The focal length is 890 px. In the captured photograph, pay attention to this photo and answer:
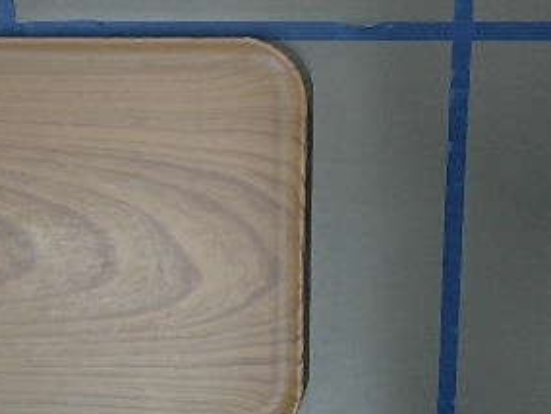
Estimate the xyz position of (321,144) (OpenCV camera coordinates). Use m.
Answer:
(0.025, -0.034, 0.482)

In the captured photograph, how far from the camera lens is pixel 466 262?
0.490m

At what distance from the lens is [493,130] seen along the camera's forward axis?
1.570 feet

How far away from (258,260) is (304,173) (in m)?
0.055

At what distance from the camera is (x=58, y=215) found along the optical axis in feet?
1.606

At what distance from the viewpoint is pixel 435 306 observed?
19.46 inches

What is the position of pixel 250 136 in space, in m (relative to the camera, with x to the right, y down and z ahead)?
(-0.014, -0.038, 0.480)

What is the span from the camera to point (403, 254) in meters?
0.490

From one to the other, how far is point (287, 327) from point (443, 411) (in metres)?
0.100

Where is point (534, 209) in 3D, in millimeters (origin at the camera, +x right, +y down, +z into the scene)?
(139, 2, 485)

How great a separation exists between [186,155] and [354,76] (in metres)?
0.100

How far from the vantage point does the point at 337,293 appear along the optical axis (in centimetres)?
49.4

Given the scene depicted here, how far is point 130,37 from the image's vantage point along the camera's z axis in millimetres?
475

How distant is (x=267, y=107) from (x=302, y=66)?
0.028m

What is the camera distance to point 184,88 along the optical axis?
477mm

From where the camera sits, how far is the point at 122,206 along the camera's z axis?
0.488 m

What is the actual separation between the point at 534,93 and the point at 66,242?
26.5 cm

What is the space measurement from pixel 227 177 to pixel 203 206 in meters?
0.020
